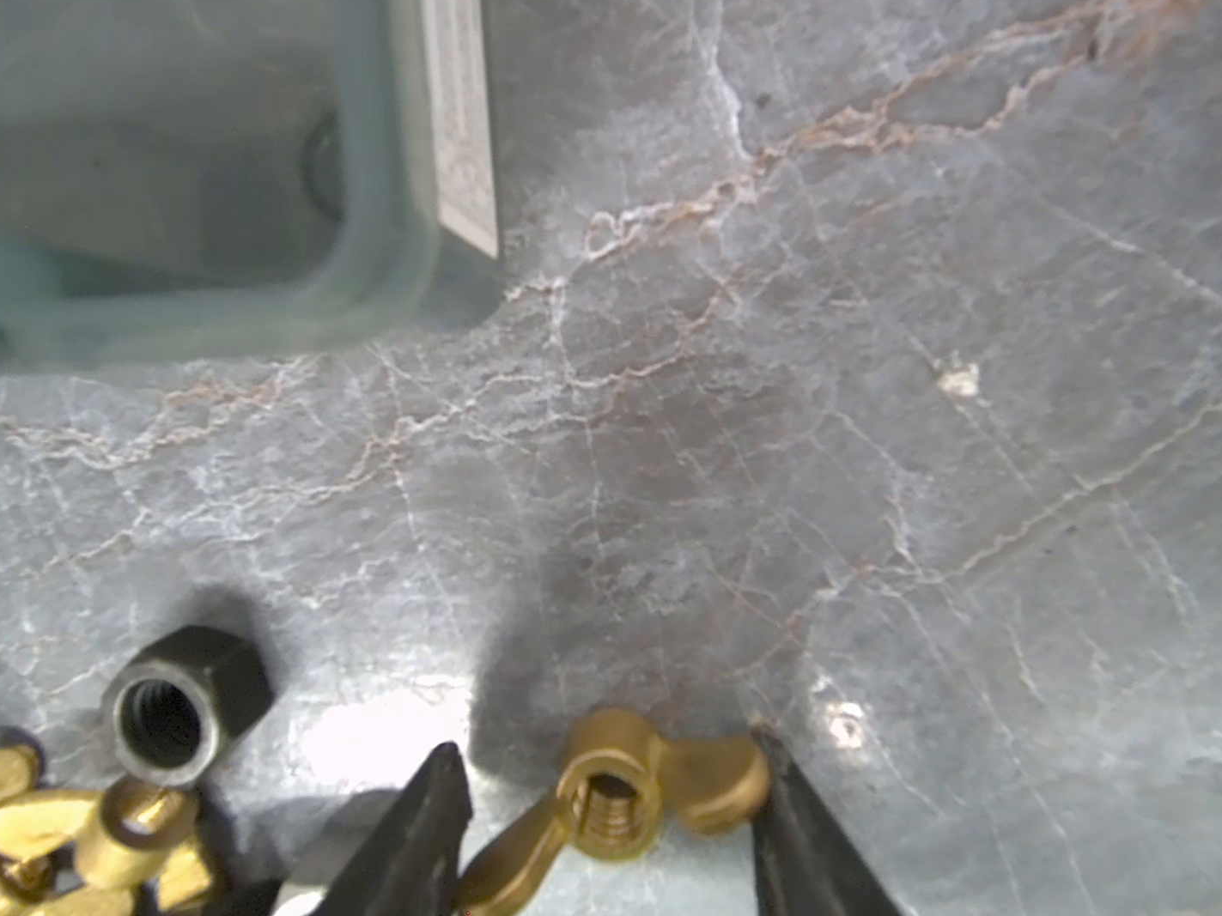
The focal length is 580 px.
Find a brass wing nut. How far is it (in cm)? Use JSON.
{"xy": [635, 775], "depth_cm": 8.8}
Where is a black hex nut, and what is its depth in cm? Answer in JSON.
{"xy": [183, 704], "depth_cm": 10.2}
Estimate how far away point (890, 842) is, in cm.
9.7
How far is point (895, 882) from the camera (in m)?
0.097
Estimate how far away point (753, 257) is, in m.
0.089
